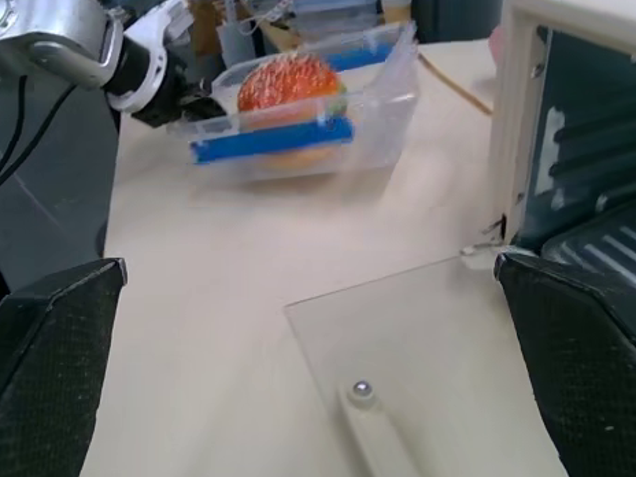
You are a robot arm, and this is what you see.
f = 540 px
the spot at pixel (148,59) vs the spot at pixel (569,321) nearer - The spot at pixel (569,321).
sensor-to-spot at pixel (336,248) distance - 16.3 in.
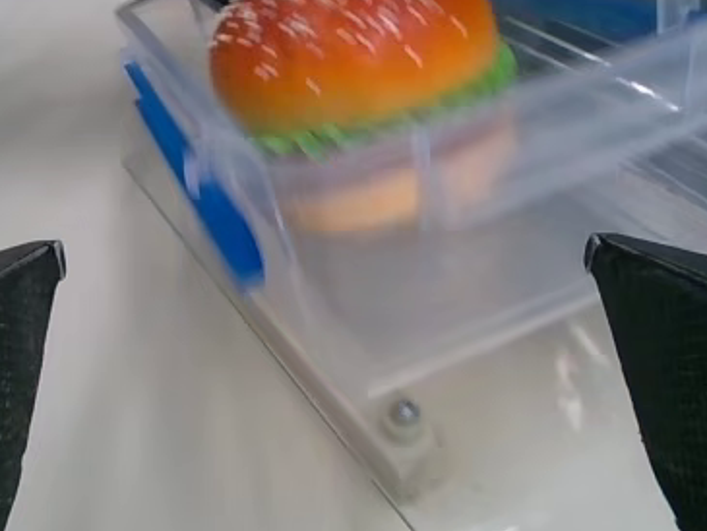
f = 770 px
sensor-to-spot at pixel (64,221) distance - 13.3 in.
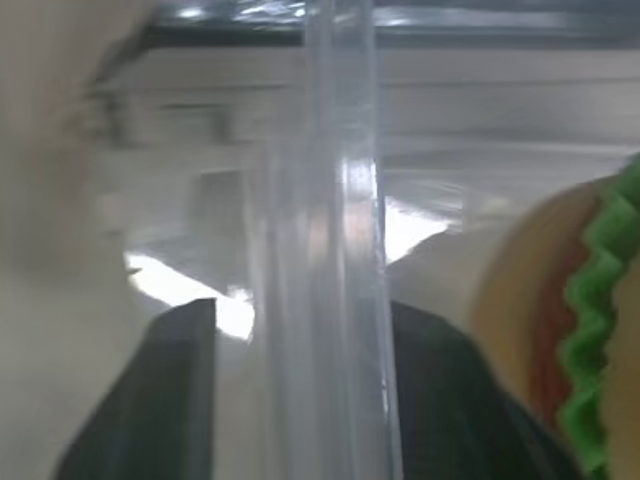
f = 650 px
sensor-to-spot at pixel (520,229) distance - 5.3 in.
